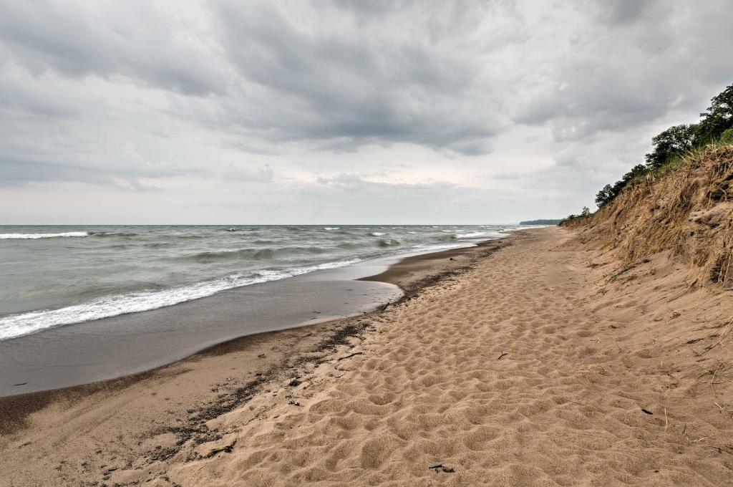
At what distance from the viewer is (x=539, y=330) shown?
19.2ft

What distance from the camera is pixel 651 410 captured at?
312cm

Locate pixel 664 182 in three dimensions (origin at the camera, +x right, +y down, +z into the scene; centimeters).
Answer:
(878, -178, 930)

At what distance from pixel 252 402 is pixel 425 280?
9.29 m

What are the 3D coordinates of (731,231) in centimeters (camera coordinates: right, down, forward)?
(572, -19, 495)

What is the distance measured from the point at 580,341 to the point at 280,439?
15.8ft

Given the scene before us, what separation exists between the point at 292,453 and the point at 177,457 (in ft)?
4.08

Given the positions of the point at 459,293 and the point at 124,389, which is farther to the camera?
the point at 459,293

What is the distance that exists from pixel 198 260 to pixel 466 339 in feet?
61.4

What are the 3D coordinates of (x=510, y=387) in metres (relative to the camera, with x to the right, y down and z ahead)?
(1.79, 1.80, 3.94)

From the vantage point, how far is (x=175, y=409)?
4168 millimetres

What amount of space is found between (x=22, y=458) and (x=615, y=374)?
6.84m

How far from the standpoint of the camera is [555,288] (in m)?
8.83

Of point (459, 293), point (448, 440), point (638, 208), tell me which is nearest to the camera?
point (448, 440)

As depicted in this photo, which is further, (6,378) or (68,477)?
(6,378)

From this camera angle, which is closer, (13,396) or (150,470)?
(150,470)

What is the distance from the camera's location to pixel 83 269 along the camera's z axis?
1516cm

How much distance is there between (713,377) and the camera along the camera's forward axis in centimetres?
332

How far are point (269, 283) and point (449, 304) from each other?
7.29 meters

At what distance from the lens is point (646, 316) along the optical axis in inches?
208

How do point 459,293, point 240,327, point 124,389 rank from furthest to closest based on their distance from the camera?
point 459,293
point 240,327
point 124,389

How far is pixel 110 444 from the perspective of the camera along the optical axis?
352 cm

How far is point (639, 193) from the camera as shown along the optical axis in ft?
44.7
